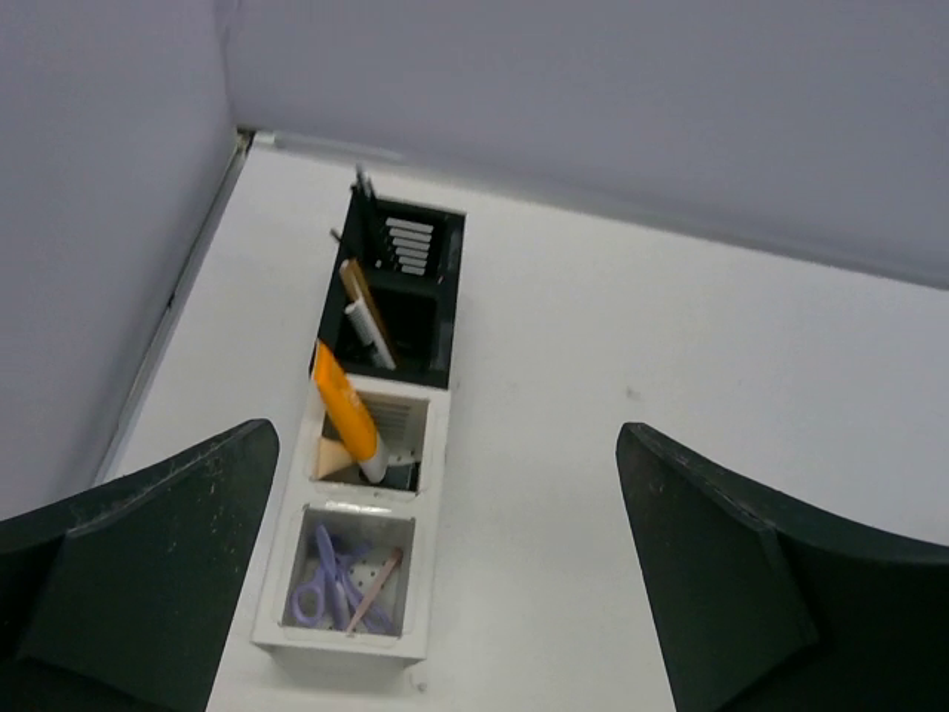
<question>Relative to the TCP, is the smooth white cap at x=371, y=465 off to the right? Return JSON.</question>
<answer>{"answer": false}</answer>
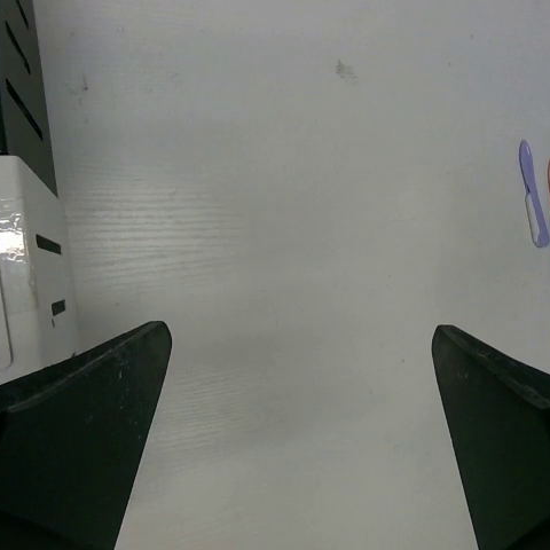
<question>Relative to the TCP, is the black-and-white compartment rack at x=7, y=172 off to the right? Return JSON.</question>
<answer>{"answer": false}</answer>
